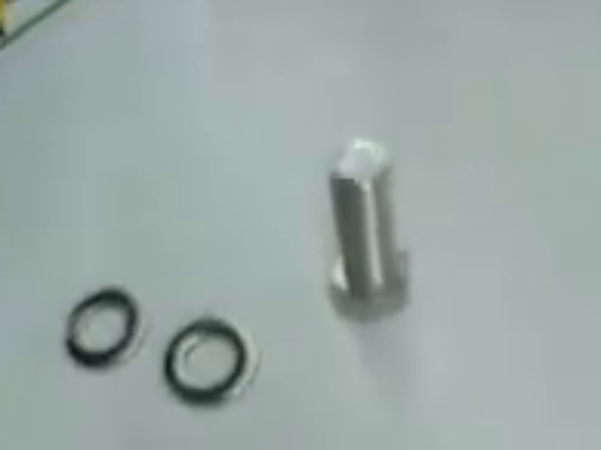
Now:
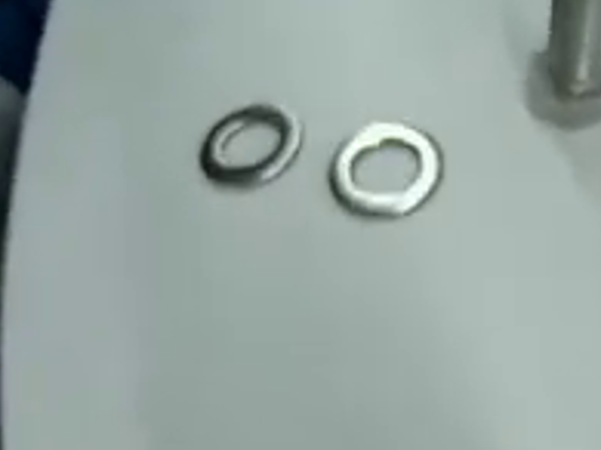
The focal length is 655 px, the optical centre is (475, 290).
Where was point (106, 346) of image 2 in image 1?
out of view
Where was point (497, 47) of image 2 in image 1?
[317, 231]
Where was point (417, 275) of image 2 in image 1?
out of view
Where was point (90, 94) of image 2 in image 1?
out of view
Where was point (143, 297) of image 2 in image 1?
out of view
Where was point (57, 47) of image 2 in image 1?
out of view
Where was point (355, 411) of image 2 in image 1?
out of view
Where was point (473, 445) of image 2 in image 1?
out of view
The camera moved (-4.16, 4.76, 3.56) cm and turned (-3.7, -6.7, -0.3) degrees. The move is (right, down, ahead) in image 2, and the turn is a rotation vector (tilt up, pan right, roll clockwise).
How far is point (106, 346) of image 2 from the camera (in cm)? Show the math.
In image 1: out of view, so can't triangulate
Depth ≈ 17.4 cm
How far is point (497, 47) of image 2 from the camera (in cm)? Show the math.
In image 1: (317, 231)
Lens distortion: too large to triangulate
Depth ≈ 22.9 cm
